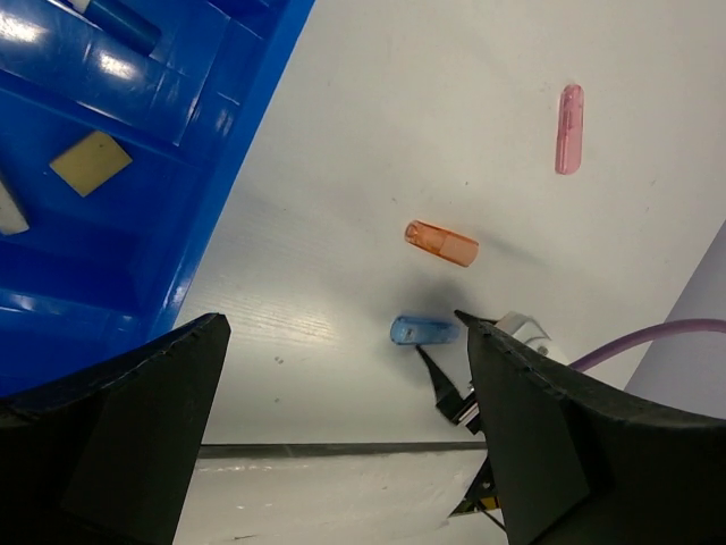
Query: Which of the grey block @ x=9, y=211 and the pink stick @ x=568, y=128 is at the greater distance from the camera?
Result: The pink stick lies farther out.
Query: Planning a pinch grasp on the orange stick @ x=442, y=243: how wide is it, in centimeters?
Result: 2.5 cm wide.
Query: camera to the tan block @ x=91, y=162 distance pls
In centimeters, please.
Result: About 22.7 cm.
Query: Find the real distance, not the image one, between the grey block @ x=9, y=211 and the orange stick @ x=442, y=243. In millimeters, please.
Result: Just about 302 mm.
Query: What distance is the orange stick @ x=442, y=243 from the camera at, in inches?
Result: 15.5 in.
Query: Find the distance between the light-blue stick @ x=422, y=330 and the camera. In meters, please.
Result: 0.429 m.
